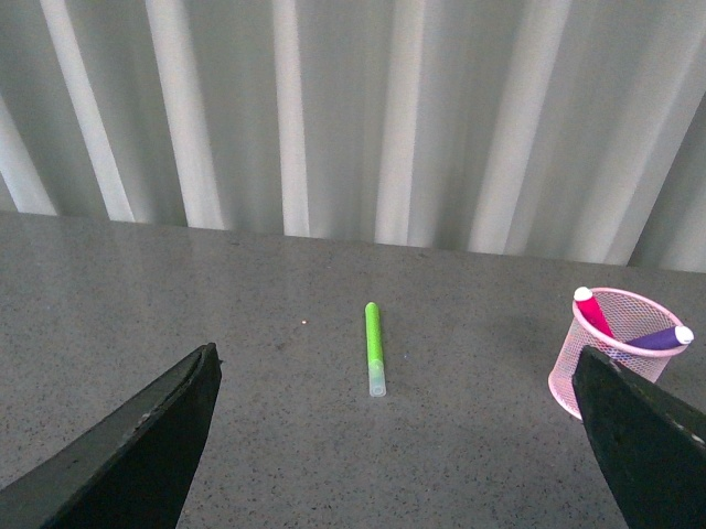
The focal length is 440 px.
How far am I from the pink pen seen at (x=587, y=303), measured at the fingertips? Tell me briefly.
Roughly 14.0 inches.
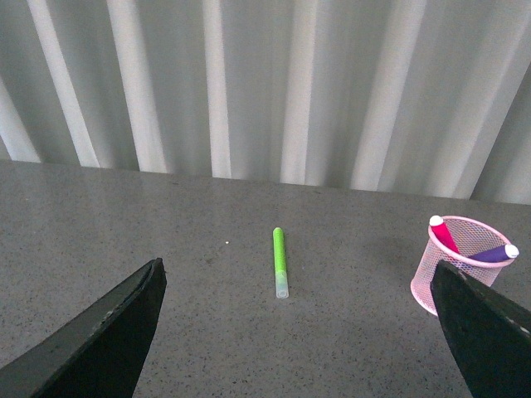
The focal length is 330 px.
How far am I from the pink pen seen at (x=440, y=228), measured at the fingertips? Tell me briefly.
Roughly 14.0 inches.
